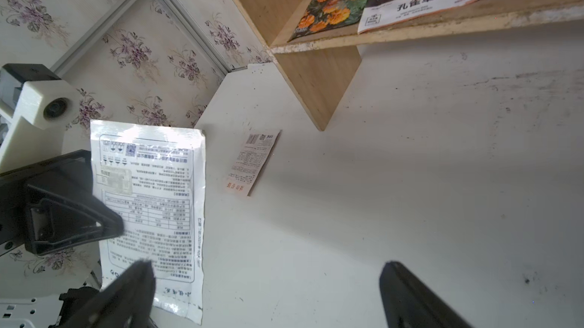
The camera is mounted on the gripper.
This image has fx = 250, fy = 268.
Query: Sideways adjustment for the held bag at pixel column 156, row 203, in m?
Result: left by 0.085 meters
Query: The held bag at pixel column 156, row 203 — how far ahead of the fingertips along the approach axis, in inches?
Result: 3.6 inches
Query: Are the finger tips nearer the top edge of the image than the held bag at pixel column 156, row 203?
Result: no
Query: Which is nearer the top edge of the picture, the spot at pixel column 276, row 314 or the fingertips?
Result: the fingertips
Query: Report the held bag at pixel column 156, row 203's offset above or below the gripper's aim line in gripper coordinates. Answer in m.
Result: down by 0.049 meters
